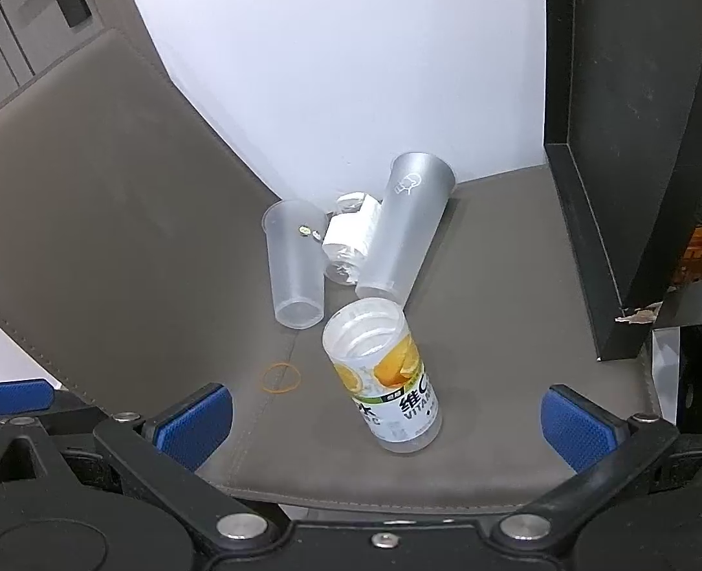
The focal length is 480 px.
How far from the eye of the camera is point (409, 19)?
0.48 metres

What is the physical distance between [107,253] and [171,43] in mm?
298

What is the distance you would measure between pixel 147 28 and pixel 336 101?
27.9 cm

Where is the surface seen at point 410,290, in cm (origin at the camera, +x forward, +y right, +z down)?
(50.0, 6.2, 0.5)

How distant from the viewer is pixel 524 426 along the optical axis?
0.38 meters

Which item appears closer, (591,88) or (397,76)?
(591,88)

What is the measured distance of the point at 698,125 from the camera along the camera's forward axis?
0.19 m

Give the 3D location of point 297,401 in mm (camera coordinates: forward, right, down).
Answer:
(483, -56, 119)

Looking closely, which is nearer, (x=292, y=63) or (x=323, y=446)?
(x=323, y=446)

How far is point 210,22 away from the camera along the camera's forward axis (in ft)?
1.69

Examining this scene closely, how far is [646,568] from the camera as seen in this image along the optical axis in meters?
0.04

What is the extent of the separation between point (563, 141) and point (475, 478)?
16.68 inches

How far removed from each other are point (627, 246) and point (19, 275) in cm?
53.2

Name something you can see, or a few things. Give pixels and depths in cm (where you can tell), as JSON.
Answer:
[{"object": "grey leather mat", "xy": [501, 298], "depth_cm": 48.3}, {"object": "black open box lid", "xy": [650, 103], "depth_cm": 26.9}, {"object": "orange rubber band", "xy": [281, 379]}, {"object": "small white-labelled cup", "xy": [351, 236], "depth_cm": 54.2}, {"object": "yellow lemon label", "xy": [388, 379], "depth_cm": 31.6}]

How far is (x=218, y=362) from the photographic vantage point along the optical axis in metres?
0.52

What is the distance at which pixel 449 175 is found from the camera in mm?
572

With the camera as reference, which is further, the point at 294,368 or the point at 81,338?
the point at 294,368

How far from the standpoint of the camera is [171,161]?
54.9 centimetres
